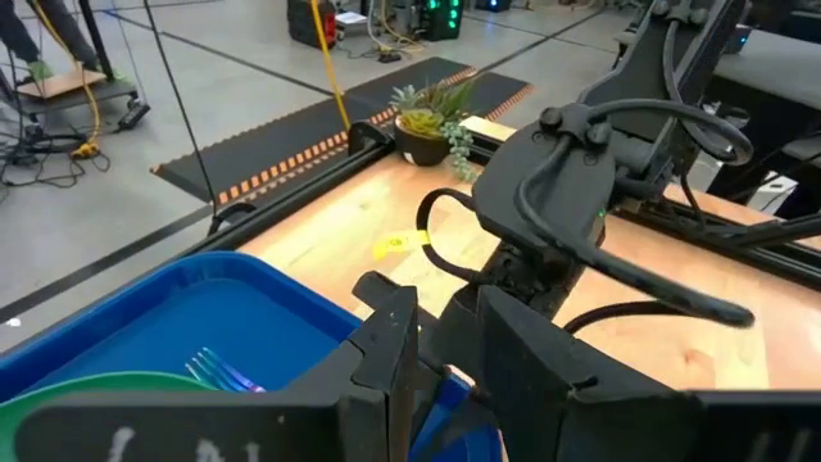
The left-right offset of the fork at (212,371) with respect to the end effector is 18.1 cm to the left.
The along-axis distance from the fingertips to the fork at (212,371) works out to 19.0 cm.
In my own camera frame, to point at the fork at (212,371) I have to go down.
